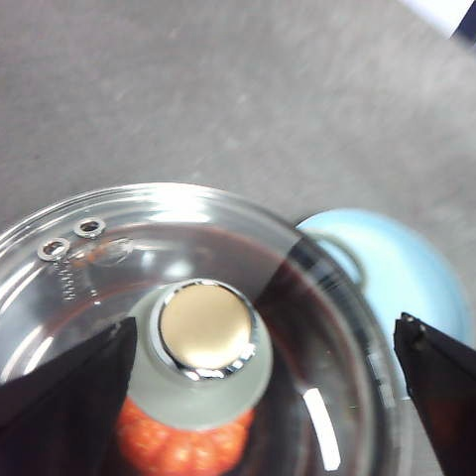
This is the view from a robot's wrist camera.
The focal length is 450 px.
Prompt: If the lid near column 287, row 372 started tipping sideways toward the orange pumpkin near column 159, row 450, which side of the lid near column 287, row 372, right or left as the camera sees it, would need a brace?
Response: left

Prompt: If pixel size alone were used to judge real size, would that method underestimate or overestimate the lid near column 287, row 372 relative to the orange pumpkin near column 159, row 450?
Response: underestimate

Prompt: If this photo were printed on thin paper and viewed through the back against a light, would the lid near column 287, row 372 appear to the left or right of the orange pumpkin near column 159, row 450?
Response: left

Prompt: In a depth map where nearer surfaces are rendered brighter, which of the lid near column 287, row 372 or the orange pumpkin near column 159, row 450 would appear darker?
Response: the lid

